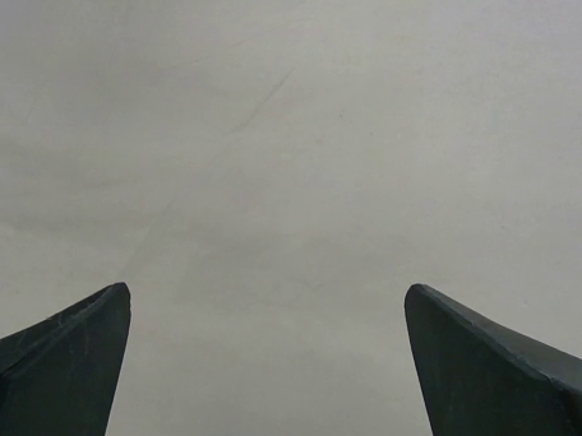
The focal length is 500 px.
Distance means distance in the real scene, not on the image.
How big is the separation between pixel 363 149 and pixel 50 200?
0.198m

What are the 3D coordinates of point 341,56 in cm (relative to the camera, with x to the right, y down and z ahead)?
(3.1, -10.0, 31.6)

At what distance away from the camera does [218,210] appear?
30.6cm

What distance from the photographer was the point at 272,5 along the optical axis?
1.058 feet

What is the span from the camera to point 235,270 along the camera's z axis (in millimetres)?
301

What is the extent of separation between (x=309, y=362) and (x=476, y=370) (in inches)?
7.97

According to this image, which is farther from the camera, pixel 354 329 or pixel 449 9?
pixel 449 9

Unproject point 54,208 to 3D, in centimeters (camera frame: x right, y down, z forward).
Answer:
(-14.9, -0.6, 31.0)

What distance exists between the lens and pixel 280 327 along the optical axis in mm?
296

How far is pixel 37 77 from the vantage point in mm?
322

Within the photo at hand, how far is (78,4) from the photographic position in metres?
0.327

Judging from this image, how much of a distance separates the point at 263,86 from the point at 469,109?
0.413 feet

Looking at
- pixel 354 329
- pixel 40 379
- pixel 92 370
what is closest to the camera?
pixel 40 379

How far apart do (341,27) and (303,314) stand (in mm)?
179

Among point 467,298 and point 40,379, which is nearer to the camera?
point 40,379

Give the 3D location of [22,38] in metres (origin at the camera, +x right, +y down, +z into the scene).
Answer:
(-0.177, -0.118, 0.326)

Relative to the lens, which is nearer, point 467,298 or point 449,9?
point 467,298

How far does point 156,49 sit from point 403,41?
0.156 metres

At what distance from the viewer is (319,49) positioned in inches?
12.51

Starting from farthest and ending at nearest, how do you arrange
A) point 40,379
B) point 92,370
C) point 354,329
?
point 354,329
point 92,370
point 40,379

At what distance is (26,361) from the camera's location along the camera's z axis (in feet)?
0.280

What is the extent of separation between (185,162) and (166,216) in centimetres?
3.5

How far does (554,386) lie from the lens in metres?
0.075
